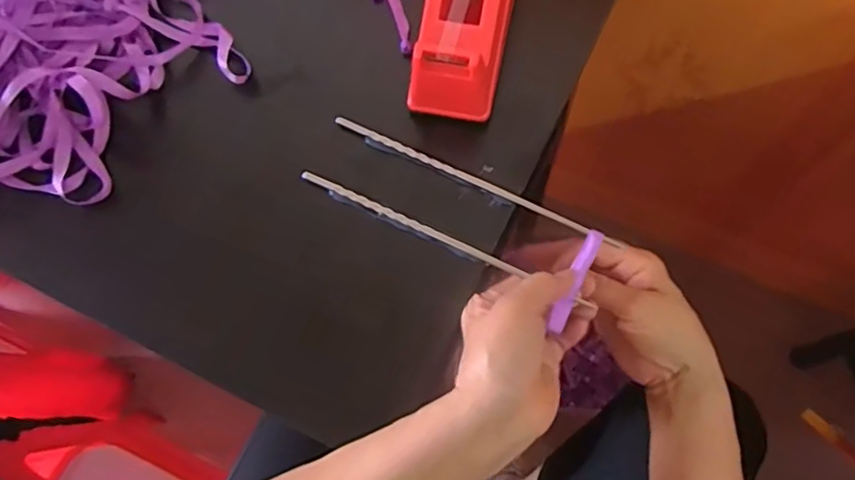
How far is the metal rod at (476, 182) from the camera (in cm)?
45.4
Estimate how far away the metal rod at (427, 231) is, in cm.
43.9
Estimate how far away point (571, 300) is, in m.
0.418
